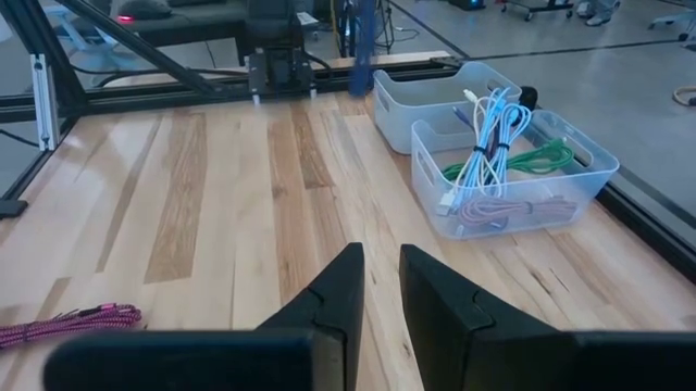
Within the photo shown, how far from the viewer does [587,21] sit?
4106 millimetres

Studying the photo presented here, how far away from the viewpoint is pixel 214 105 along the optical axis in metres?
0.649

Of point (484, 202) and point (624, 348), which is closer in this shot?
point (624, 348)

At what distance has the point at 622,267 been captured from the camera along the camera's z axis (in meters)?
0.362

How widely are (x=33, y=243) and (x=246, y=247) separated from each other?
0.241 meters

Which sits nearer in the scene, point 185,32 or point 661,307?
point 661,307

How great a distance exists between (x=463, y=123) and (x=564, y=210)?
0.532ft

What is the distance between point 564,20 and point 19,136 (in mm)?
5156

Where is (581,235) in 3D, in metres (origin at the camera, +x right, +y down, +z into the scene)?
(0.264, 0.044, 0.396)

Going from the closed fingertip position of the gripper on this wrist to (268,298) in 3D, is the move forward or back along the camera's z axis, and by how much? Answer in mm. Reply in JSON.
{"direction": "forward", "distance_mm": 229}

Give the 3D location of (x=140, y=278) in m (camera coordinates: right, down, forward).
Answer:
(-0.211, 0.084, 0.355)

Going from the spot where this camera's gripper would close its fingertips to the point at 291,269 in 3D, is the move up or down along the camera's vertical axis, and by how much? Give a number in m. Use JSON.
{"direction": "down", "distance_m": 0.058}

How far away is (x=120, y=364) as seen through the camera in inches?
1.40

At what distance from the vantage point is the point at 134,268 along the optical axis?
36.4 centimetres

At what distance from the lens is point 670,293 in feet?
1.109

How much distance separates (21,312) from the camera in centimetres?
32.7

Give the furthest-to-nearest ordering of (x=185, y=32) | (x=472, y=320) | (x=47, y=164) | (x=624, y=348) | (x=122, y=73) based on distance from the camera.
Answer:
(x=185, y=32) > (x=122, y=73) > (x=47, y=164) > (x=472, y=320) > (x=624, y=348)

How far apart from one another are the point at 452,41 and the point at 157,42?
330.5cm

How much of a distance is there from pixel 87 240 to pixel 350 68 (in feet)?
1.784

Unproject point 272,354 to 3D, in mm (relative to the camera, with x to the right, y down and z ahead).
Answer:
(-8, 16, 35)

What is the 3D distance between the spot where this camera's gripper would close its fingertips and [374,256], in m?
0.271

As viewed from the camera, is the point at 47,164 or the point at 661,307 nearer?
the point at 661,307

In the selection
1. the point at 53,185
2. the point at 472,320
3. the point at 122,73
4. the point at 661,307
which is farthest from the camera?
the point at 122,73

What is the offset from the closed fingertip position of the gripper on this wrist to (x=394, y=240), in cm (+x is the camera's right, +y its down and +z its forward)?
(4.0, 3.1, 28.4)

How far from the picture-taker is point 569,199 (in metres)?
0.375

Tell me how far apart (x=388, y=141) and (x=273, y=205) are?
207 mm

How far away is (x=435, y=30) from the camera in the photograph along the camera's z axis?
3.826 m
